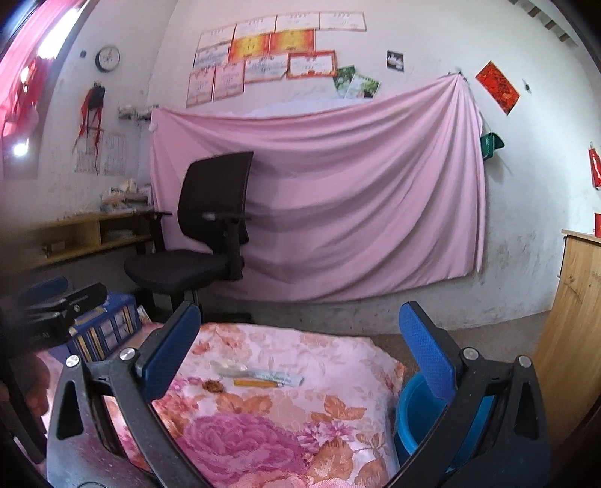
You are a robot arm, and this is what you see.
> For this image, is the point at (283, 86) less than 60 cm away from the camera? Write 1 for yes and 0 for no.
0
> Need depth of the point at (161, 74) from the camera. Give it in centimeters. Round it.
Roughly 118 cm.
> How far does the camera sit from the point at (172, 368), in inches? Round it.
3 in from the camera.
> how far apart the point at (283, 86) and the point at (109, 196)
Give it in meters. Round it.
Somewhere around 1.17 m.
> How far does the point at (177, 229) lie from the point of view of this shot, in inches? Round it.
Looks like 45 in.
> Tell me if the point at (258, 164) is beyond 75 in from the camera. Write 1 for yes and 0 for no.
0
